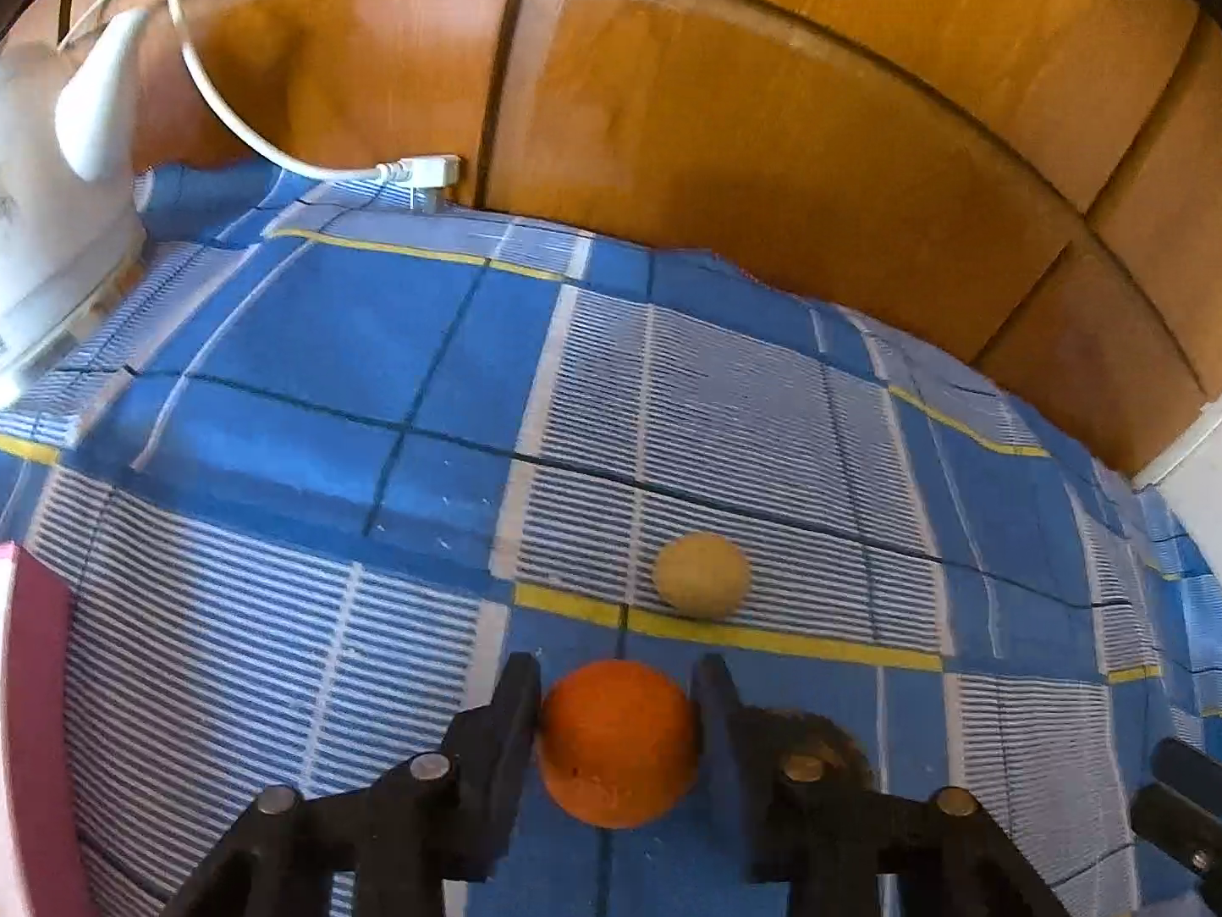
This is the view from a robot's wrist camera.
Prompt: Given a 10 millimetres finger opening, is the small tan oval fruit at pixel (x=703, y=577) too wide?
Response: Yep

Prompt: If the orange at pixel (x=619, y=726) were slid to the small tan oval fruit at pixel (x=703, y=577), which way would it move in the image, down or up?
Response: Up

